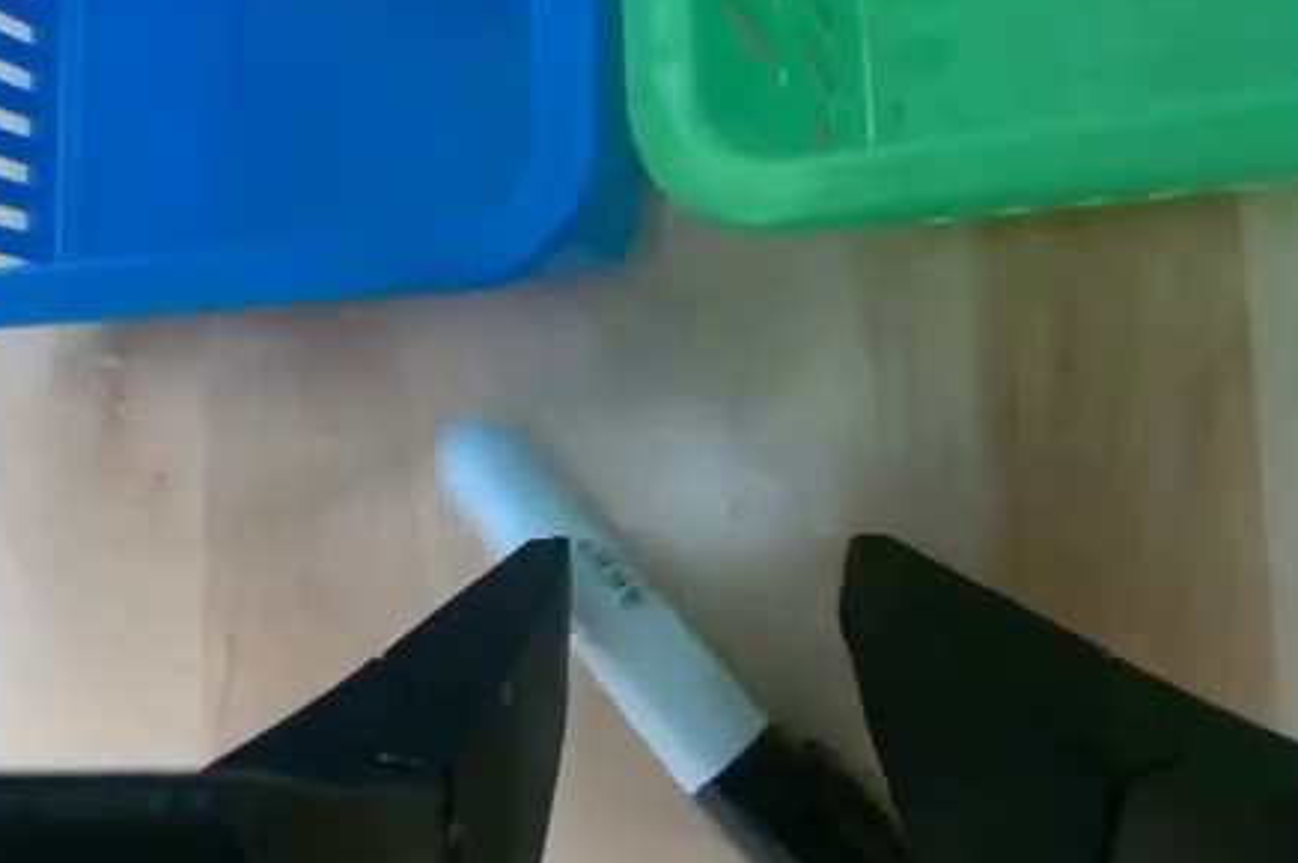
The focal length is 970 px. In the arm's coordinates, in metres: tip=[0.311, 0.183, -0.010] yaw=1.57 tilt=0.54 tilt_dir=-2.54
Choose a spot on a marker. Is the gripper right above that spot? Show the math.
Marker: pixel (766, 781)
Spot straight below the gripper: (726, 583)
Error right in the image ≈ 0.005 m
Error up in the image ≈ -0.021 m
Image right, in the arm's axes = (cos(yaw), sin(yaw)) = (cos(1.57), sin(1.57)) = (0.001, 1.000)
Image up, in the arm's axes = (-sin(yaw), cos(yaw)) = (-1.000, 0.001)
Move = error right * image right + error up * image up = 0.005 * (0.001, 1.000) + (-0.021) * (-1.000, 0.001) = (0.021, 0.005) m
Goal = tip + move = (0.311, 0.183) + (0.021, 0.005) = (0.332, 0.188) m
Distance to move = sqrt(0.021^2 + 0.005^2) = 0.022 m
Lined up (within 0.02 m)? 0.022 >= 0.02, so no
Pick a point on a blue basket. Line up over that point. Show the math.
Blue basket: pixel (230, 90)
Spot straight below the gripper: (726, 583)
Error right in the image ≈ -0.068 m
Error up in the image ≈ 0.068 m
Image right, in the arm's axes = (cos(yaw), sin(yaw)) = (cos(1.57), sin(1.57)) = (0.001, 1.000)
Image up, in the arm's axes = (-sin(yaw), cos(yaw)) = (-1.000, 0.001)
Move = error right * image right + error up * image up = -0.068 * (0.001, 1.000) + 0.068 * (-1.000, 0.001) = (-0.068, -0.068) m
Goal = tip + move = (0.311, 0.183) + (-0.068, -0.068) = (0.243, 0.115) m
Distance to move = sqrt((-0.068)^2 + (-0.068)^2) = 0.096 m
Lined up before the move (within 0.02 m)? 0.096 >= 0.02, so no
